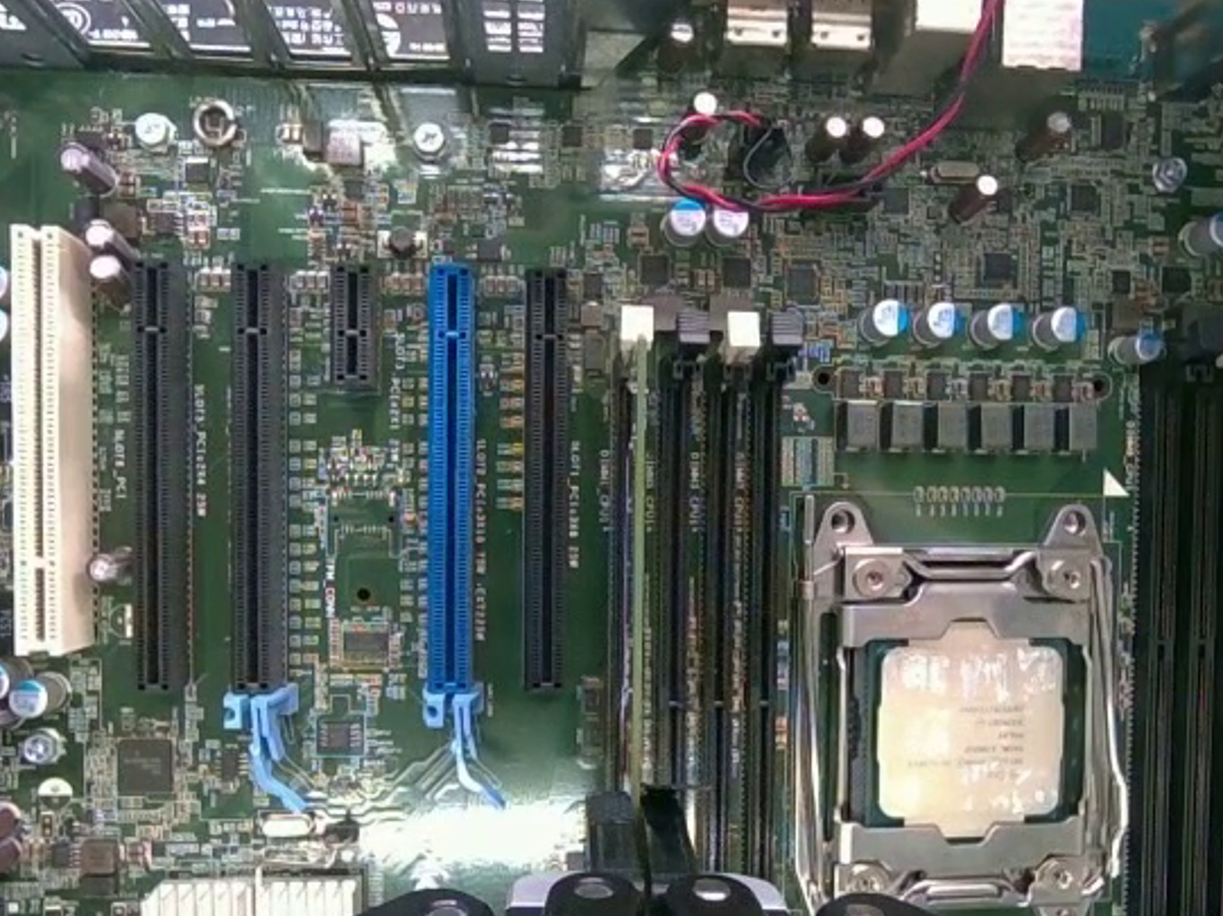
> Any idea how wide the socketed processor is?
Approx. 1.7 inches
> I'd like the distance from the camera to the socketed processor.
Approx. 7.9 inches
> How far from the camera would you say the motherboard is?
Approx. 7.7 inches
